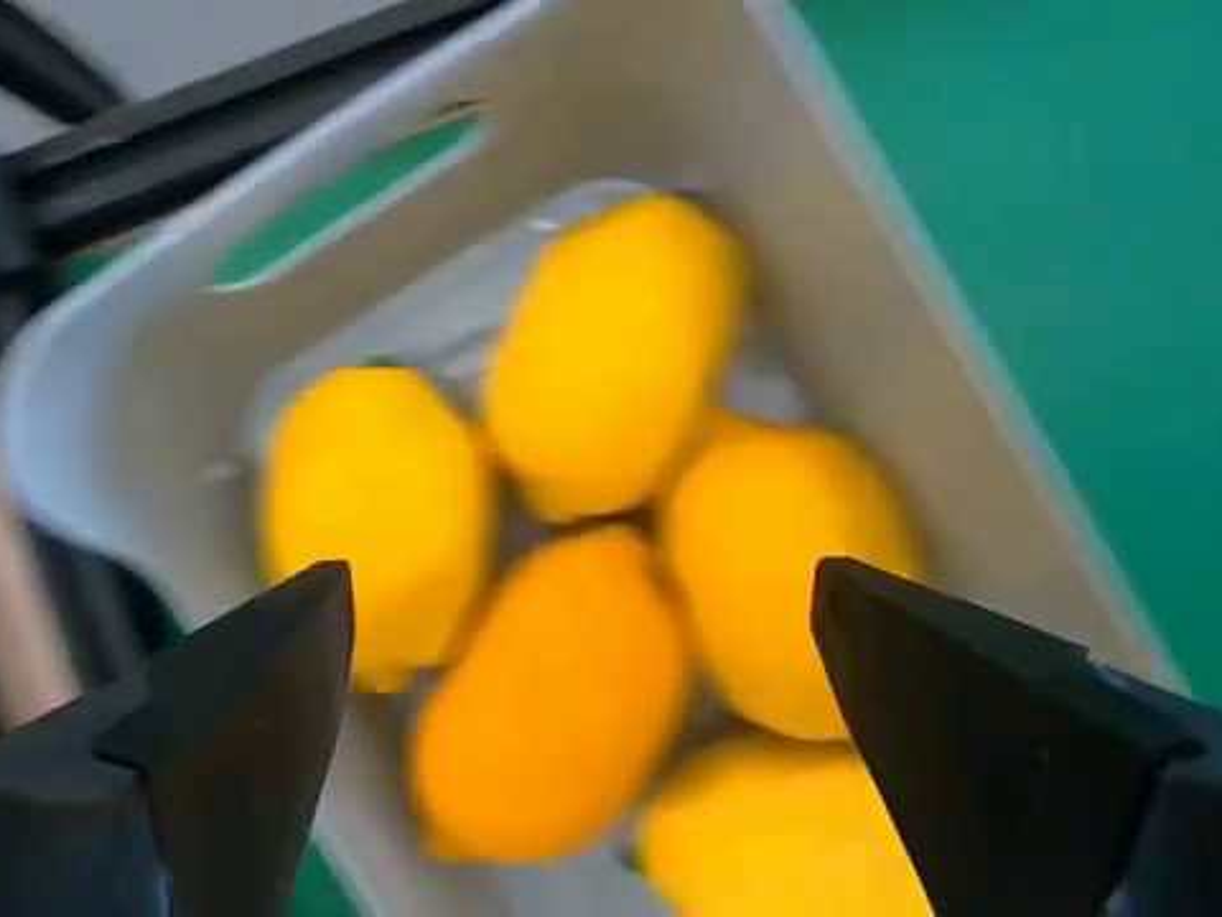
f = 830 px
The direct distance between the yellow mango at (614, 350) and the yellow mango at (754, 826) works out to 99 mm.
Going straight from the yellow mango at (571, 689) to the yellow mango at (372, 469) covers 61 mm.
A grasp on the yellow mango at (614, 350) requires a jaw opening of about 43 mm.
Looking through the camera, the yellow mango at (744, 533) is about 159 mm away.
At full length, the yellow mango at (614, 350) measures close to 72 mm.
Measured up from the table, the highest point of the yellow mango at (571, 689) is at 43 mm.
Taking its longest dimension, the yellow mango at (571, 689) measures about 76 mm.
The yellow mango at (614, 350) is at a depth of 164 mm.
